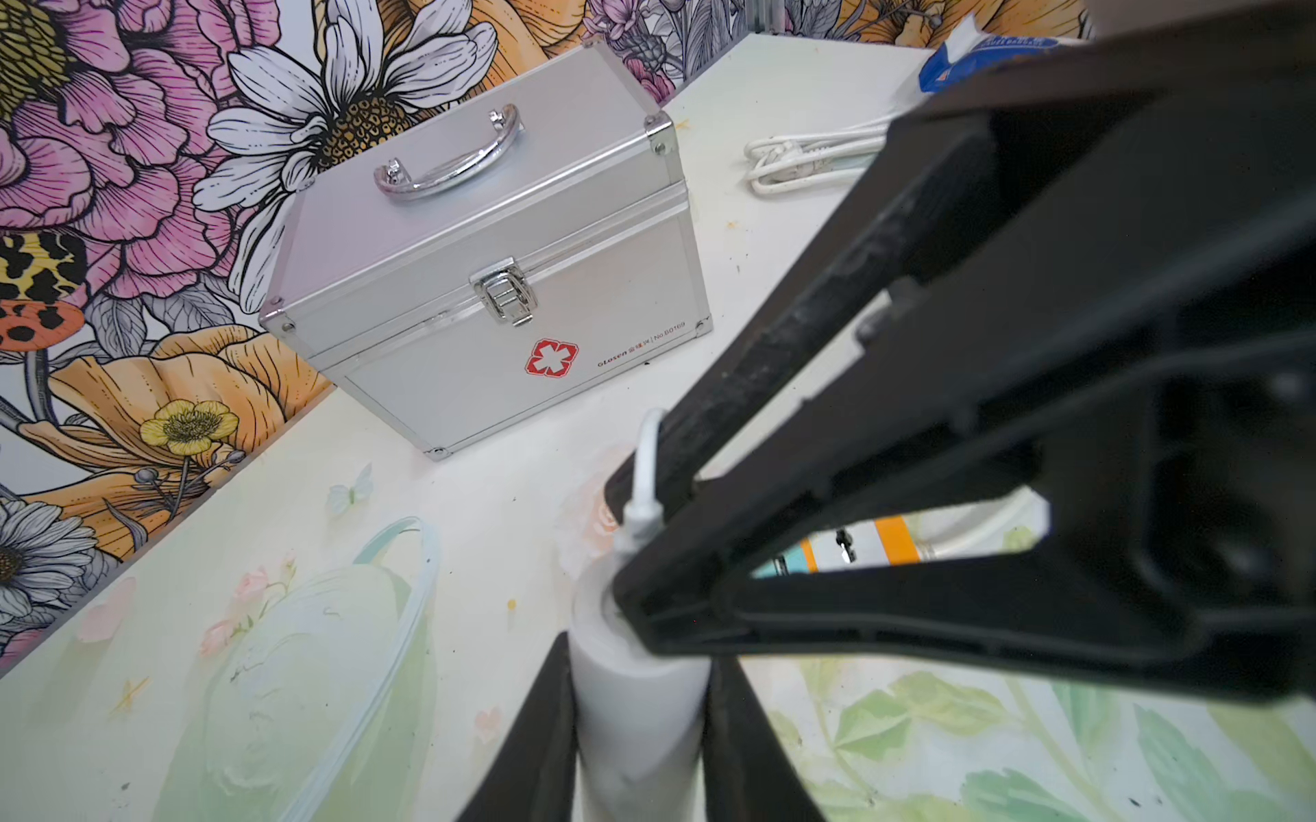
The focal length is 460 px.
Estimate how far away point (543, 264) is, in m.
0.28
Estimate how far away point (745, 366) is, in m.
0.08
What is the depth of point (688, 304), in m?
0.35
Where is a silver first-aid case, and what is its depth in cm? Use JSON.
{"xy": [486, 269], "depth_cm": 27.4}
